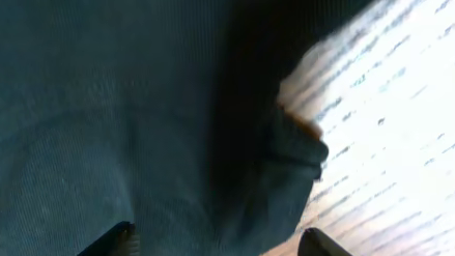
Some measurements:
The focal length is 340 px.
1. Before grasping the black fabric seen at 93,51, what lateral and vertical alignment move is needed, in cm?
Left: 3.9 cm; up: 4.5 cm
2. Would the black fabric seen at 93,51 remain out ahead of the end effector after it moves 1.5 cm forward? True or false?
True
